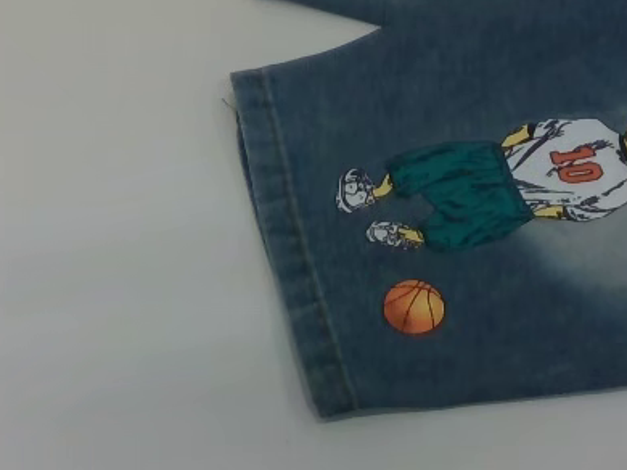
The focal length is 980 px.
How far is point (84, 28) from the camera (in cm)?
51.3
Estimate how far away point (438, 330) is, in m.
0.414
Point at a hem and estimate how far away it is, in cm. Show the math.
Position in the image: (266, 164)
Edge pixels: (265, 250), (304, 240)
Span in the image = √((304 − 265)² + (250 − 240)²) = 40 px
Real span ≈ 1.8 cm
Depth = focal length × real span / span in the image = 980 × 1.8 / 40 = 44.1 cm
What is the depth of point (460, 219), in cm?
44.4
